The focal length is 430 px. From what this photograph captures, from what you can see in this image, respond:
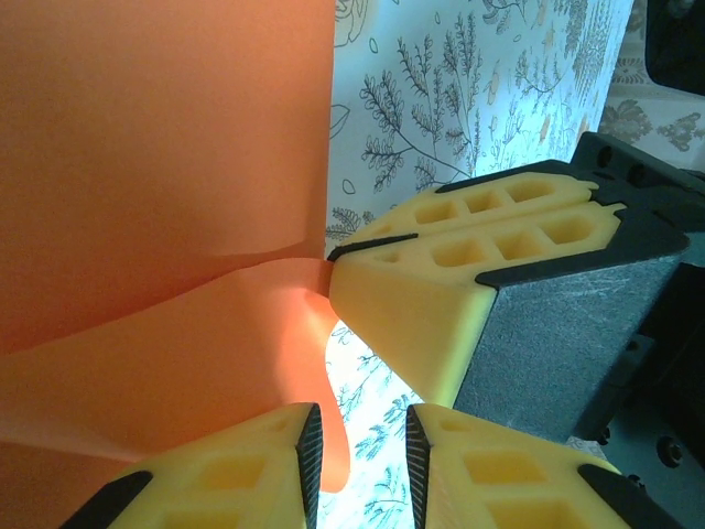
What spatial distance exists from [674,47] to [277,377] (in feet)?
0.413

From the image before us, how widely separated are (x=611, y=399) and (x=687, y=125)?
1.999 ft

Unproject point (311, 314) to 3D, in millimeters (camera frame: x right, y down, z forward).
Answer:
(-12, 13, 115)

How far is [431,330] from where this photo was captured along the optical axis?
8.8cm

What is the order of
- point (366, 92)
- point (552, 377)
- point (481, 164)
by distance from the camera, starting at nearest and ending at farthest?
point (552, 377) < point (366, 92) < point (481, 164)

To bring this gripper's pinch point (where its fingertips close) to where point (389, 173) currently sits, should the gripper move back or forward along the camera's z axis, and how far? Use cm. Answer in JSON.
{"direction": "forward", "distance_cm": 4.2}

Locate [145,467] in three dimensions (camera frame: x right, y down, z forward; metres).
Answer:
(-0.032, 0.031, 0.065)

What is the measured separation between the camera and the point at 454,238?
96mm

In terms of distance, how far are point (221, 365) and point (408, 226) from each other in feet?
0.178

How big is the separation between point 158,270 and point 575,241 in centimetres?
8.5

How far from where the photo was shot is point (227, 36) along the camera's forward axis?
0.075 m

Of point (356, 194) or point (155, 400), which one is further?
point (356, 194)

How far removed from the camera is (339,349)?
14.1 centimetres

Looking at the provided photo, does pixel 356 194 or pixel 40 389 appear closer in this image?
pixel 40 389

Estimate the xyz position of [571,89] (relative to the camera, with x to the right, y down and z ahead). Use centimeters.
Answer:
(17.0, -13.9, 33.7)

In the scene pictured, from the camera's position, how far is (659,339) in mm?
98

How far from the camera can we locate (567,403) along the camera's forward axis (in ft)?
0.313

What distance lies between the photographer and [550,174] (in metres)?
0.111

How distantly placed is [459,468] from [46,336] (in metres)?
0.065

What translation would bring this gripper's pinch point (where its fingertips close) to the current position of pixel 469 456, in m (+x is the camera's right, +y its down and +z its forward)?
(0.016, -0.004, -0.026)

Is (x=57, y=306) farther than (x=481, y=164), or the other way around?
(x=481, y=164)

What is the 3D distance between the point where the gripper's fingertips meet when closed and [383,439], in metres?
0.116

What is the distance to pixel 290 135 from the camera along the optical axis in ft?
0.311

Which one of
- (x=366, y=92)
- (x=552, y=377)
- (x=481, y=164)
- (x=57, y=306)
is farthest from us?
(x=481, y=164)

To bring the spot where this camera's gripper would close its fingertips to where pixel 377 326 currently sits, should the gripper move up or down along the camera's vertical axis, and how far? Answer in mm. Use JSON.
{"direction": "up", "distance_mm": 20}

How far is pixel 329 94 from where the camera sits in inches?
4.01

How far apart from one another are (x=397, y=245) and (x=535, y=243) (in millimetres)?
30
